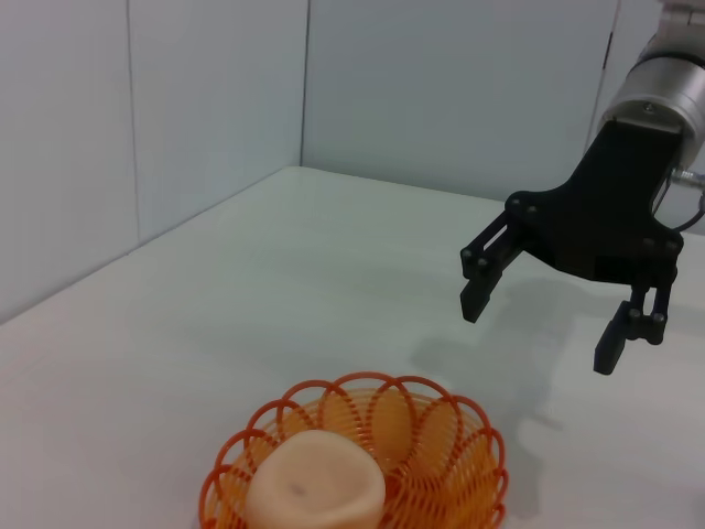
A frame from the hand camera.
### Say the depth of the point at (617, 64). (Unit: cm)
About 80.4 centimetres.

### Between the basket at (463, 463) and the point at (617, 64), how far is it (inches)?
About 24.1 inches.

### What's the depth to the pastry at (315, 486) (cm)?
About 30.1 centimetres.

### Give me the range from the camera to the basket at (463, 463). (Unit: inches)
About 14.6 inches.

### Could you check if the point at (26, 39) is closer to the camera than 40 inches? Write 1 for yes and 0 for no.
1

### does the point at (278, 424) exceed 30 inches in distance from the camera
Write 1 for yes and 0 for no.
0

